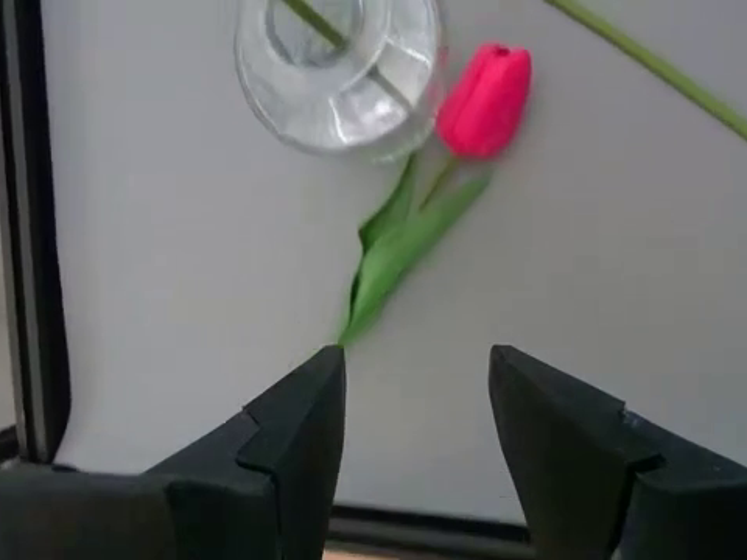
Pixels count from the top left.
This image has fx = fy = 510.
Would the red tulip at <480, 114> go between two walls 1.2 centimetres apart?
no

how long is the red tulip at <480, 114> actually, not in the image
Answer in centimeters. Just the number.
4.7

